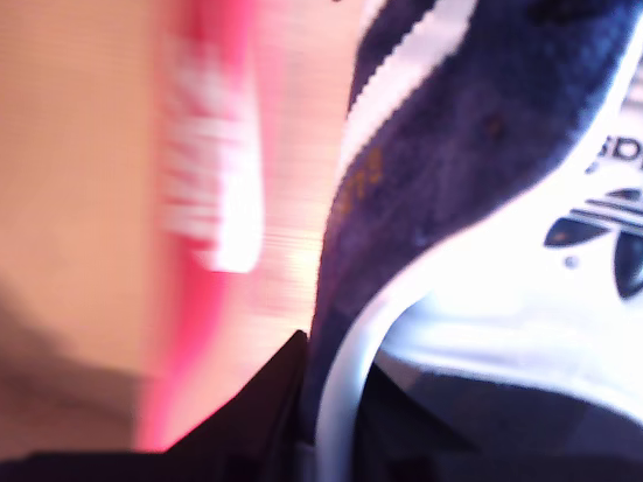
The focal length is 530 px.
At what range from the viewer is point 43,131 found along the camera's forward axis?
0.885ft

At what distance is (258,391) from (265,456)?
2.0 cm

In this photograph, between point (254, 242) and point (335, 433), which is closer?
point (335, 433)

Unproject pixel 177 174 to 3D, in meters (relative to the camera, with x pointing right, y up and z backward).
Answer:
(-0.070, 0.032, -0.255)

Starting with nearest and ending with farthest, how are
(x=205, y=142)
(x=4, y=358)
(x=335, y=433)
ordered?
(x=335, y=433) < (x=205, y=142) < (x=4, y=358)

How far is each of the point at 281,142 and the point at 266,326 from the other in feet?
0.30

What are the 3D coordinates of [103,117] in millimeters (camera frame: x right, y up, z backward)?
(-107, 61, -259)

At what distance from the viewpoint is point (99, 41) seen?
0.25 metres

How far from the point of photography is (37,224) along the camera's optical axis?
11.12 inches

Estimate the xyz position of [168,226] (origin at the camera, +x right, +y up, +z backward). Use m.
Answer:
(-0.076, 0.007, -0.263)

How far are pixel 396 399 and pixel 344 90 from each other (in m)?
0.17

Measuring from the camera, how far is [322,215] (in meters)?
0.24

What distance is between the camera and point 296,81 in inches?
9.26

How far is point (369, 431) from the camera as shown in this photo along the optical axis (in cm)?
8.6

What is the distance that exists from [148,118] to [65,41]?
0.06 metres

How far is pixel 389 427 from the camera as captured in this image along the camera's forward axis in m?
0.09

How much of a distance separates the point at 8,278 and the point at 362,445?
0.27 meters

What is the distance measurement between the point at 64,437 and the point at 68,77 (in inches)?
7.87

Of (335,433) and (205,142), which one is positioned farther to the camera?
(205,142)

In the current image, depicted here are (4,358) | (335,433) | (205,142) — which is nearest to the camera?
(335,433)

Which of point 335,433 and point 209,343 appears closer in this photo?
point 335,433

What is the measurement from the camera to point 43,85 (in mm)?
264

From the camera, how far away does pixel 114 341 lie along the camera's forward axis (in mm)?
285
